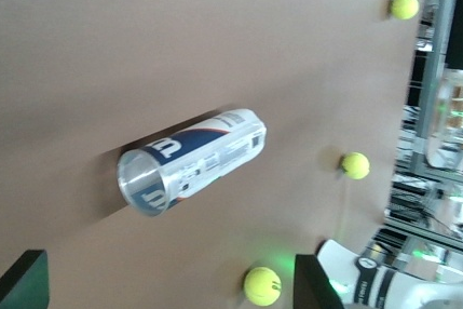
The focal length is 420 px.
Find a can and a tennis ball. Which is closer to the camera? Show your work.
Can: pixel (159, 174), depth ~ 43.1 cm
Tennis ball: pixel (262, 282), depth ~ 74.5 cm
Comparison: 43.1 < 74.5
Answer: can
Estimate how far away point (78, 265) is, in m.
0.453
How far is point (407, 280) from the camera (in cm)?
96.5
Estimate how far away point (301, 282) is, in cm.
13.9
